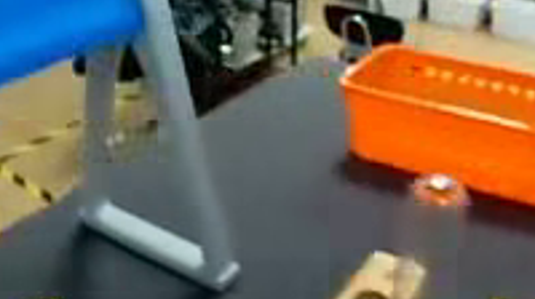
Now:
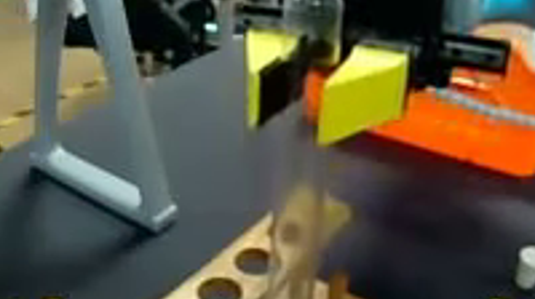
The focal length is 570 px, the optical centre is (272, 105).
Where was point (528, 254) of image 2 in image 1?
out of view
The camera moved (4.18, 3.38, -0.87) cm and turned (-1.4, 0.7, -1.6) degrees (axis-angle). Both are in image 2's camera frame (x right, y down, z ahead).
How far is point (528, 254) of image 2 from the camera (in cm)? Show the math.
Match in image 1: out of view, so can't triangulate
Depth ≈ 38.5 cm
